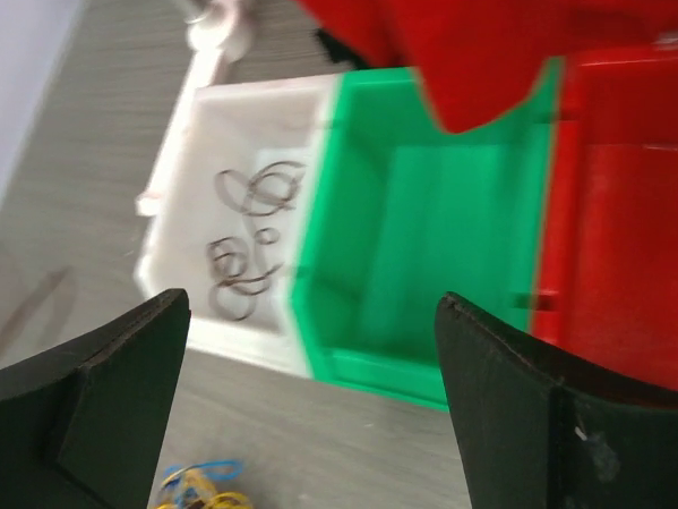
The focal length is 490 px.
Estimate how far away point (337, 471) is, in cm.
30.5
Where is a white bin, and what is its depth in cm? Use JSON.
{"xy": [225, 231], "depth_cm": 37.8}
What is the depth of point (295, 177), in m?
0.384
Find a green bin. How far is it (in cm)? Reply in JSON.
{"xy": [425, 222], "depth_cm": 32.4}
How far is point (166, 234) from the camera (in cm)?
33.2
